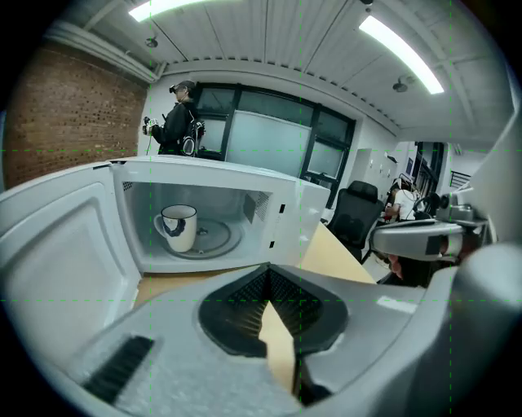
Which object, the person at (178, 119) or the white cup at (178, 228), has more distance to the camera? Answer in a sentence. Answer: When the person at (178, 119) and the white cup at (178, 228) are compared by camera distance, the farther is the person.
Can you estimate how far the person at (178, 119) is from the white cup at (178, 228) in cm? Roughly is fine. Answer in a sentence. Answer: The real-world distance between the white cup at (178, 228) and the person at (178, 119) is approximately 117 cm.
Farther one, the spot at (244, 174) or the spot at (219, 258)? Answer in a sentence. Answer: Of the two, the spot at (244, 174) and the spot at (219, 258), the farther is the spot at (219, 258).
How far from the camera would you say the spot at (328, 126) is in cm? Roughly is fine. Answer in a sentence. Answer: The distance from the camera to the spot at (328, 126) is 210 cm.
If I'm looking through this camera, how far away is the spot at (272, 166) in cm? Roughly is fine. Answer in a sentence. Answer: The range from the camera to the spot at (272, 166) is 237 cm.
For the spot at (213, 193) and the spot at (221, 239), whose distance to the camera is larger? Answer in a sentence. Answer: In terms of distance to the camera, between the spot at (213, 193) and the spot at (221, 239) the larger belongs to the spot at (213, 193).
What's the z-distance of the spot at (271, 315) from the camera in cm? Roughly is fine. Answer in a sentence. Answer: The range from the camera to the spot at (271, 315) is 21 cm.
